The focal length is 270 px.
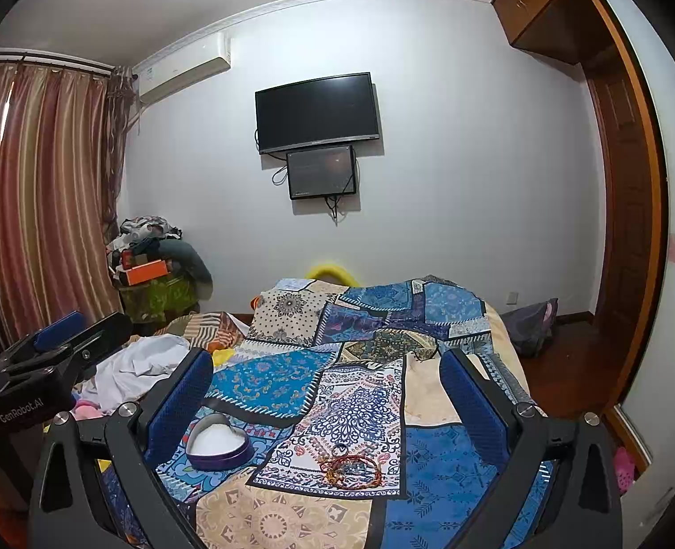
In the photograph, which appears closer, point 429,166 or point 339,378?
point 339,378

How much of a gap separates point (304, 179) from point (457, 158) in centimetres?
93.8

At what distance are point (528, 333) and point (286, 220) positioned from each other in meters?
1.665

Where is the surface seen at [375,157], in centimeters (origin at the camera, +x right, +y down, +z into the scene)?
(23.0, -69.2, 152.1)

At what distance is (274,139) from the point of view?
59.09 inches

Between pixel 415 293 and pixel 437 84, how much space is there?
1.341 m

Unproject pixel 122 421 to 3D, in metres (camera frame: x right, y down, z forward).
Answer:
(-0.064, 0.044, 0.054)

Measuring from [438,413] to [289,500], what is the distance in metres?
0.252

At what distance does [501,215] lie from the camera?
4.871ft

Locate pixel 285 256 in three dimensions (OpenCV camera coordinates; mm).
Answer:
(-338, -118, 1768)

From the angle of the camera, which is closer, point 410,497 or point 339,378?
point 410,497

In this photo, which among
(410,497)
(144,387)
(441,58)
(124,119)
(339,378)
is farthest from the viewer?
(124,119)

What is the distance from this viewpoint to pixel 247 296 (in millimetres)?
1883

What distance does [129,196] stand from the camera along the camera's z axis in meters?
1.835

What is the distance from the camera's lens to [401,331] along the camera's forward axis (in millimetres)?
701

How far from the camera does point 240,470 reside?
272mm

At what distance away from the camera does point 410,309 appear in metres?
0.898

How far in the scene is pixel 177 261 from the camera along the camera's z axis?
1.622 metres

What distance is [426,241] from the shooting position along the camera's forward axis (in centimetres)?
161.0

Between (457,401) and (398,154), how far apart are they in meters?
1.624

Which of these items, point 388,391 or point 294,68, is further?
point 294,68

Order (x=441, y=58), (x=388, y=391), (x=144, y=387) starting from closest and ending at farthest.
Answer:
(x=388, y=391)
(x=144, y=387)
(x=441, y=58)

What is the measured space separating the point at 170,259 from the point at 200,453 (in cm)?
160.6
